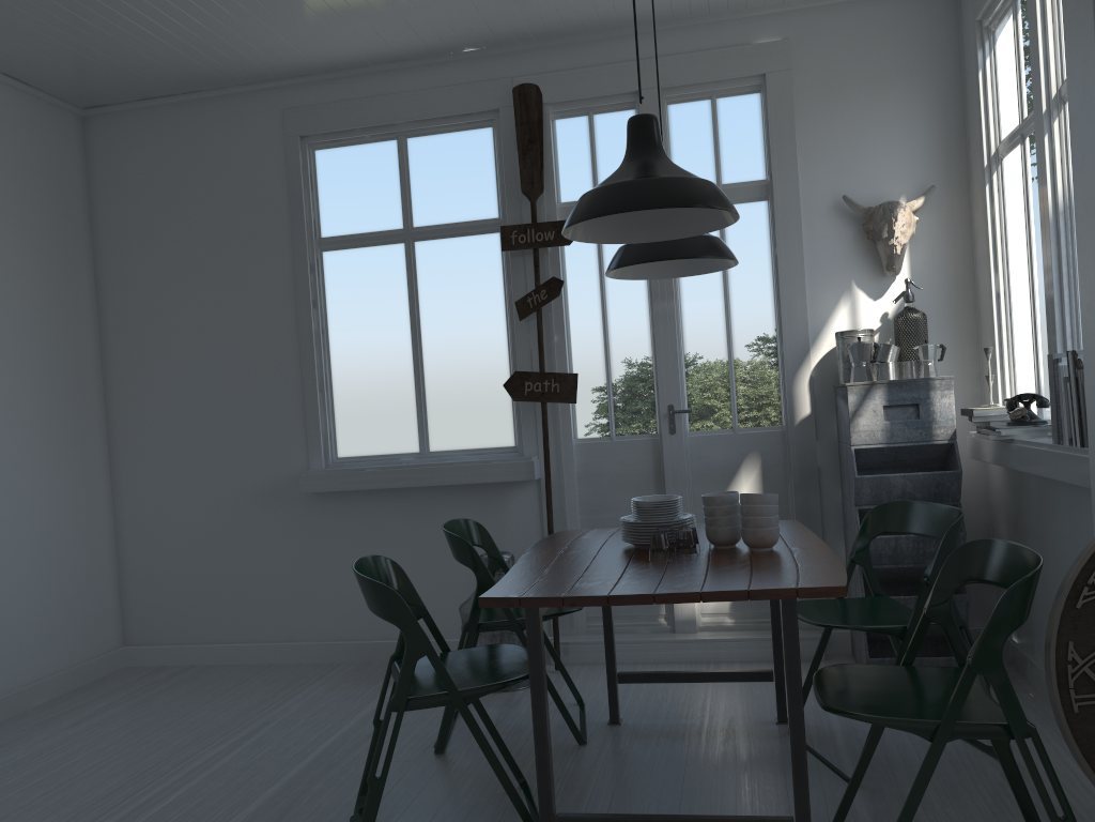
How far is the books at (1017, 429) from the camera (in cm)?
427.1
